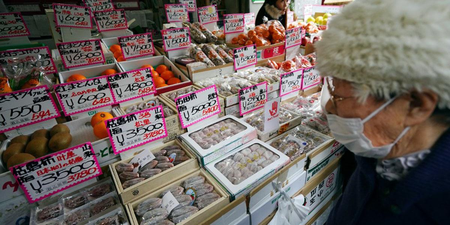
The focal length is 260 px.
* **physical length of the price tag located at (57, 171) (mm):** 184
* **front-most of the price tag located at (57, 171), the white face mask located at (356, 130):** white face mask
